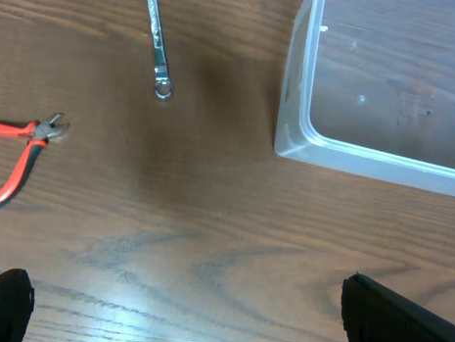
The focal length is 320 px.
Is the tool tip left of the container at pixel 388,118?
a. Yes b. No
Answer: a
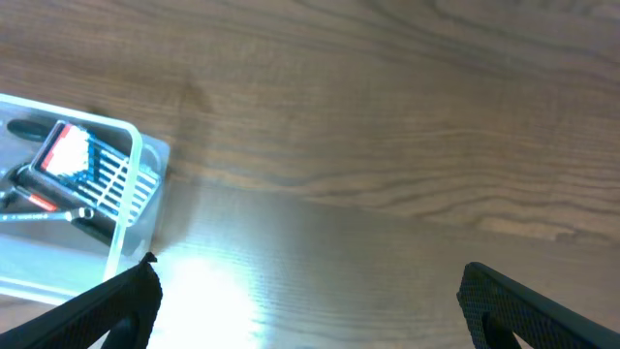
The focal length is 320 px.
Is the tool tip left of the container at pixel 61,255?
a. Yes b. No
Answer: b
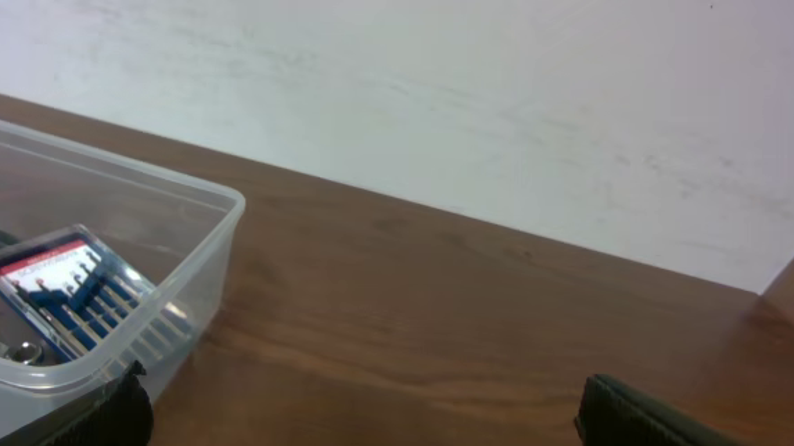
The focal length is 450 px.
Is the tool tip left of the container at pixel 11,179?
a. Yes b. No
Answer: b
